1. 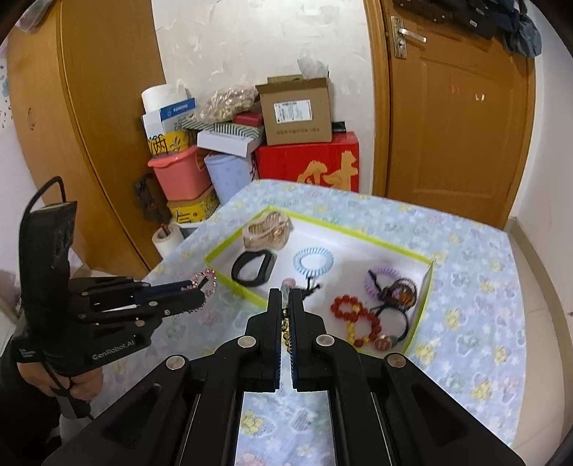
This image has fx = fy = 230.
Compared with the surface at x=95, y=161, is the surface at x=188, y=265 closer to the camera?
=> yes
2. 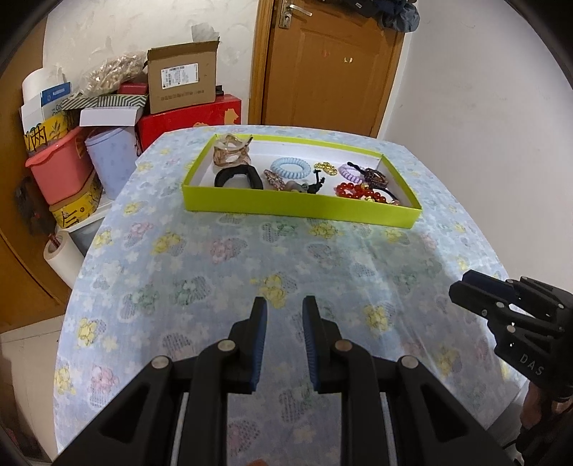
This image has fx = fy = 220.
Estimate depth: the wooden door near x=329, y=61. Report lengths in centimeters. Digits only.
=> 78.2
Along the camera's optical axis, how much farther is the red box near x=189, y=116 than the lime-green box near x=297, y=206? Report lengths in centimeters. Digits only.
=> 41.7
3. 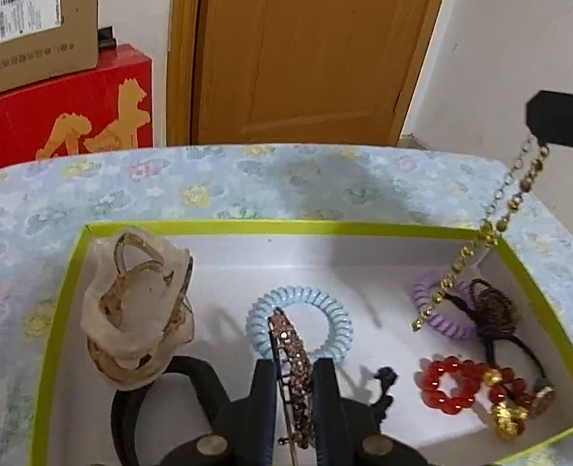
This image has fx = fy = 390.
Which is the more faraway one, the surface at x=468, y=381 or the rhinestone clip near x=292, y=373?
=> surface at x=468, y=381
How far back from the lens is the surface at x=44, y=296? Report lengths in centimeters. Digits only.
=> 19.0
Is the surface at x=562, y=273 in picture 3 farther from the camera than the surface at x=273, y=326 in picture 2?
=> yes
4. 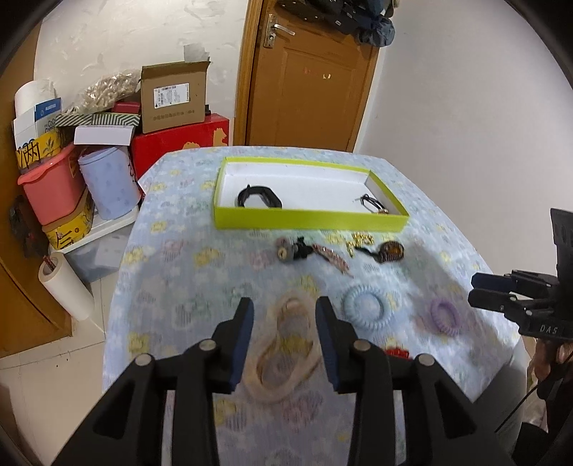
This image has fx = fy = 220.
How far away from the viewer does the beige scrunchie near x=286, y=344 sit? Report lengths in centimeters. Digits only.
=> 17.3
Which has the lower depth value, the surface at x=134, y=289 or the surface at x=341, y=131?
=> surface at x=134, y=289
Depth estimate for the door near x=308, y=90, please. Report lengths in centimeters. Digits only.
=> 94.8
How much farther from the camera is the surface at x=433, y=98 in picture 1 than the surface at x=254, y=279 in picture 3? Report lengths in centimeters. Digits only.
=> 43.8
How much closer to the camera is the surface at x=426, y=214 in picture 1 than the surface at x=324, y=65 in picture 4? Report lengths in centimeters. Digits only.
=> 49.9
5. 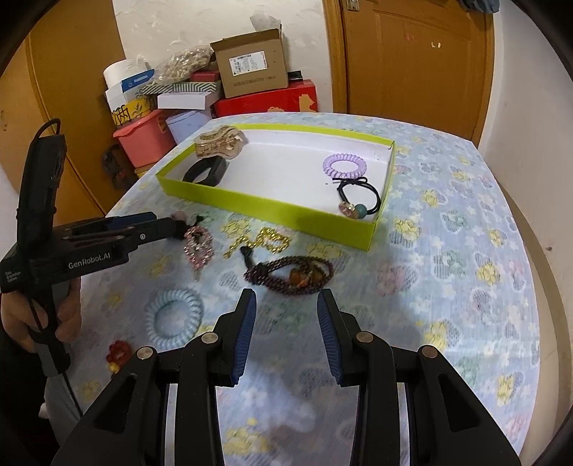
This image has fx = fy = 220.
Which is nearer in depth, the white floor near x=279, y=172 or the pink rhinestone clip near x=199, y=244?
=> pink rhinestone clip
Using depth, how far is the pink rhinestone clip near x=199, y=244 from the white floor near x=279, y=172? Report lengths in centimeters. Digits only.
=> 13.0
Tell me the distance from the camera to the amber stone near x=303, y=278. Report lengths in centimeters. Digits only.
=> 15.9
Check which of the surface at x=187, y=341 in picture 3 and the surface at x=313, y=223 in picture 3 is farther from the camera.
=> surface at x=313, y=223 in picture 3
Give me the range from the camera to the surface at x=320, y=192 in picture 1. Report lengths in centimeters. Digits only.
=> 46.6
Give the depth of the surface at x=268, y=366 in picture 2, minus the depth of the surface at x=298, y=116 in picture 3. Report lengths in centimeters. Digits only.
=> -96.4
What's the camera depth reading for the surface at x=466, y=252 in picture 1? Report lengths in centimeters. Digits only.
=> 28.4
